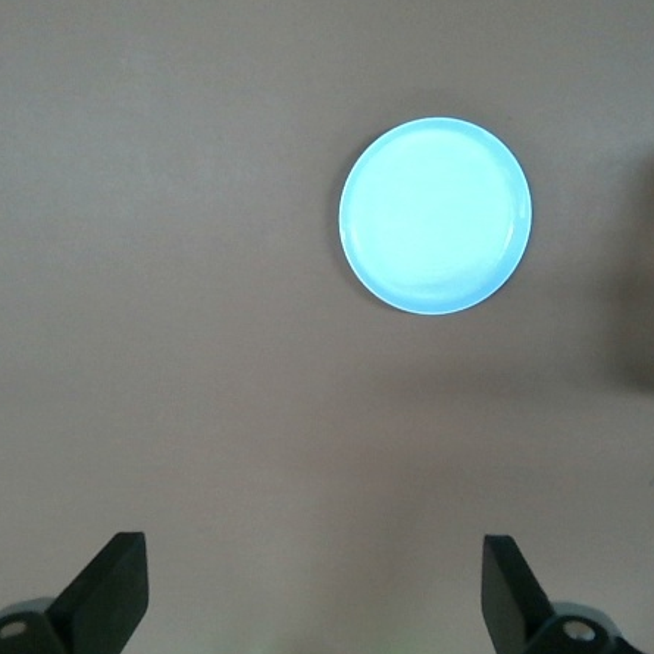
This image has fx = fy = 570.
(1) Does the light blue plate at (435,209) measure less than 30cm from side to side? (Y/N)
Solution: Y
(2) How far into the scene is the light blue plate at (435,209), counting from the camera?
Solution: As far as I can tell, the light blue plate at (435,209) is 56.2cm from the camera.
